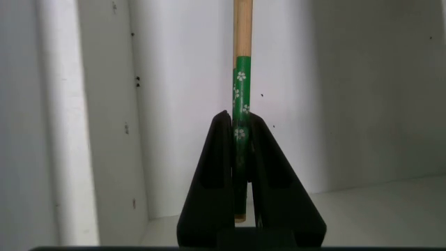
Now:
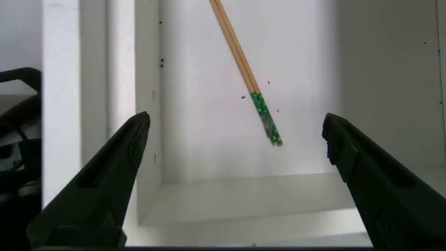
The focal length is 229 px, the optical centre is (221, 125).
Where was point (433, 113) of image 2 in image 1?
[418, 120]
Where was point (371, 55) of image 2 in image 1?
[348, 60]
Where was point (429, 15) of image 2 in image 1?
[409, 11]
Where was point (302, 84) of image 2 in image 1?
[271, 98]
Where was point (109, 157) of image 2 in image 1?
on the gripper
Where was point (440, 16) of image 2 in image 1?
[421, 12]
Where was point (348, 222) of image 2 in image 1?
out of view
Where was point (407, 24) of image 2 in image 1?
[385, 22]
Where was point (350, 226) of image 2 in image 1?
out of view
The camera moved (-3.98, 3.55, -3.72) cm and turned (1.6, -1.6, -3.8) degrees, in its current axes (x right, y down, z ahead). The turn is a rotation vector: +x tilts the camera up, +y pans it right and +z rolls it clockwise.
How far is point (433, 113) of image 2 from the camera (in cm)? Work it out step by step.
Same point in image 1: (418, 120)
Lens distortion: small
Corrected for the turn = (418, 120) rotated by (-1.6, 1.6, 3.8) degrees = (429, 140)
Disparity in y = 140 − 113 = 27 px
Pixels from centre = 140 − 125 = 15 px
Depth = (focal length × move down − pixels from centre × move ahead) / disparity = (229 × 3.55 − 15 × (-3.72)) / 27 = (812.95 − (-55.8)) / 27 = 868.75 / 27 = 32.2 cm
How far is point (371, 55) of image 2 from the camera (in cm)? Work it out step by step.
Same point in image 1: (348, 60)
Lens distortion: small
Corrected for the turn = (348, 60) rotated by (-1.6, 1.6, 3.8) degrees = (359, 75)
Disparity in y = 75 − 55 = 20 px
Pixels from centre = 75 − 125 = -50 px
Depth = (focal length × move down − pixels from centre × move ahead) / disparity = (229 × 3.55 − (-50) × (-3.72)) / 20 = (812.95 − 186) / 20 = 626.95 / 20 = 31.3 cm
